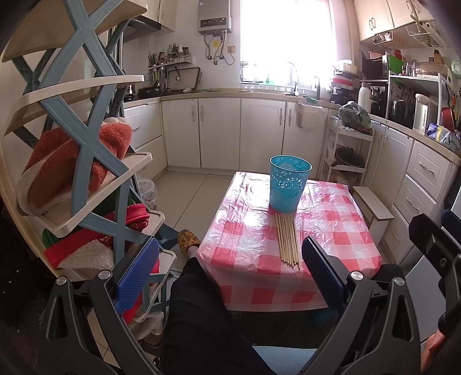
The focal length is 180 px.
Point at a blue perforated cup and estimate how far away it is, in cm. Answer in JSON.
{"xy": [288, 171], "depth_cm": 47.2}
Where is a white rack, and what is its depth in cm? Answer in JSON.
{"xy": [335, 127], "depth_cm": 105.8}
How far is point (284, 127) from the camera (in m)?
1.335
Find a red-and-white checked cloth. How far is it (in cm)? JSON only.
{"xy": [239, 253], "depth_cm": 40.8}
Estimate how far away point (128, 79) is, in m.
0.210
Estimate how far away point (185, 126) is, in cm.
148.9
